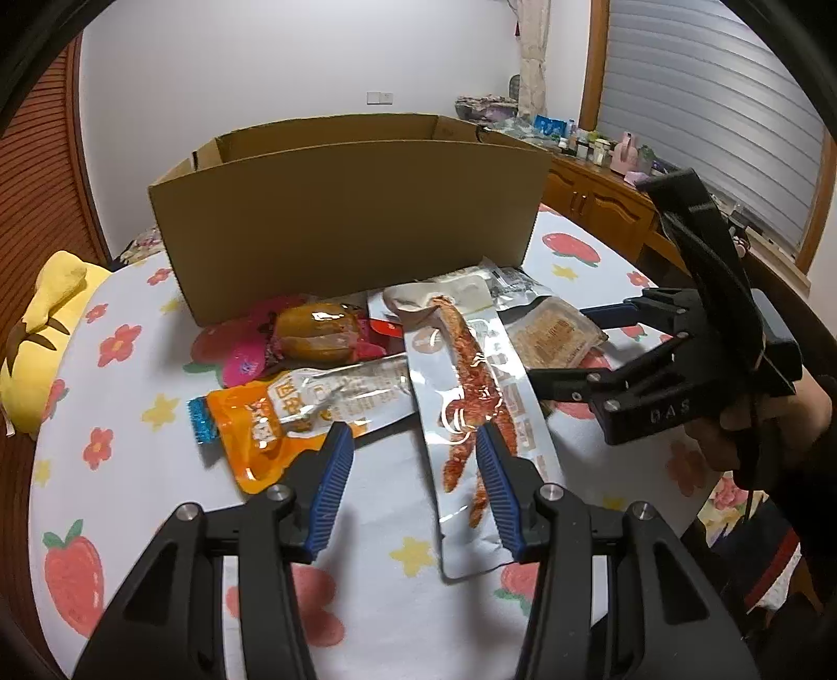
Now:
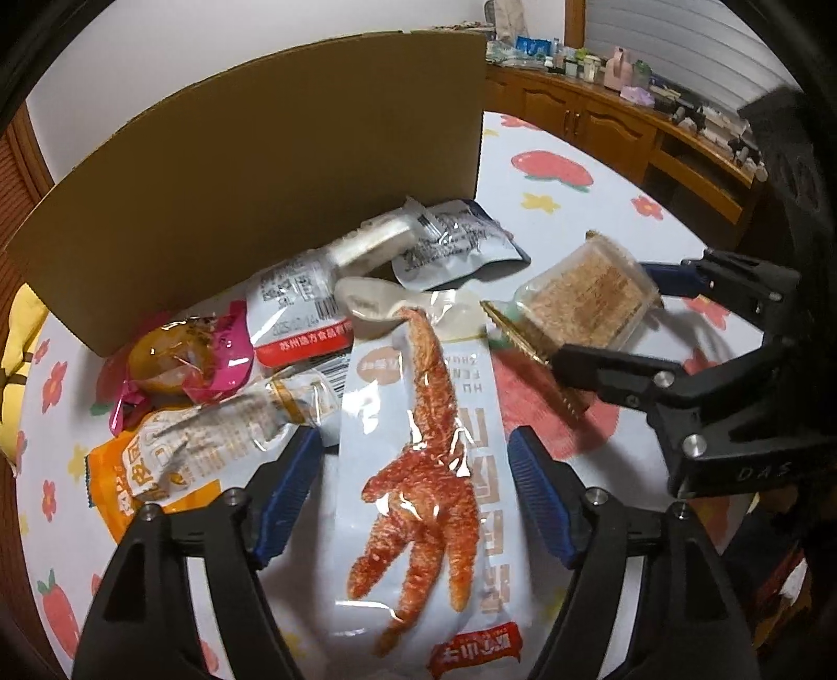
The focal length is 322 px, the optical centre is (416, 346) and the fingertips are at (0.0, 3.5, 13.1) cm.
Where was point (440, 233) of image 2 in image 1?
[507, 284]
